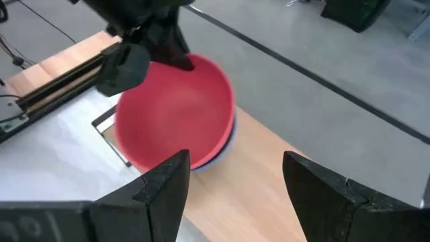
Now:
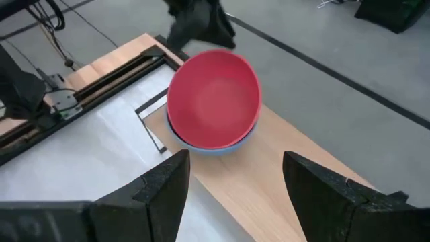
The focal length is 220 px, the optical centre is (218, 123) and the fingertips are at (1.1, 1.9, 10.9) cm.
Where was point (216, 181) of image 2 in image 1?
[195, 206]
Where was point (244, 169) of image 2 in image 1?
[225, 187]
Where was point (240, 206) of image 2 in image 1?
[223, 232]
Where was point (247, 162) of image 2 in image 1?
[228, 179]
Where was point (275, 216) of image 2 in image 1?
[261, 238]
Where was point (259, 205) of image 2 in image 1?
[243, 228]
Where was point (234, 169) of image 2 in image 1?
[215, 188]
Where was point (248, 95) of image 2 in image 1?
[219, 102]
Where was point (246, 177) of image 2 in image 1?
[228, 197]
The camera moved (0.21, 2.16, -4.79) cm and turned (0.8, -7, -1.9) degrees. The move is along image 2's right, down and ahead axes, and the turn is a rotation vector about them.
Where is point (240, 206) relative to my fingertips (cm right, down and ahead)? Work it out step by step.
In image 1: (223, 232)
Lens distortion: small
With the camera's turn undone = (223, 232) rotated by (-0.8, 7, 1.9) degrees = (246, 237)
Shift in y = 237 - 206 = 31 px
Pixels from centre = 237 - 123 = 114 px
Depth = (focal length · move down - pixels from centre · move ahead) / shift = (220 · 2.16 - 114 · (-4.79)) / 31 = (475.2 - (-546.06)) / 31 = 1021.26 / 31 = 32.9 cm
Right of the camera ≈ 3.4 cm
Down from the camera ≈ 12.6 cm
From the fingertips = (right, down, depth) - fingertips = (3.4, 12.6, 32.9) - (1.1, 1.9, 10.9) = (2.3, 10.7, 22.0) cm
Between the fingers? no
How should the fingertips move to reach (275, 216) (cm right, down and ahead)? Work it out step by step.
In image 1: (261, 238)
Lens distortion: small
With the camera's turn undone = (261, 238) rotated by (-0.8, 7, 1.9) degrees = (286, 248)
Shift in y = 248 - 216 = 32 px
Pixels from centre = 248 - 123 = 125 px
Depth = (focal length · move down - pixels from centre · move ahead) / shift = (220 · 2.16 - 125 · (-4.79)) / 32 = (475.2 - (-598.75)) / 32 = 1073.95 / 32 = 33.6 cm
Right of the camera ≈ 8.9 cm
Down from the camera ≈ 14.4 cm
From the fingertips = (right, down, depth) - fingertips = (8.9, 14.4, 33.6) - (1.1, 1.9, 10.9) = (7.8, 12.5, 22.7) cm
Between the fingers? no
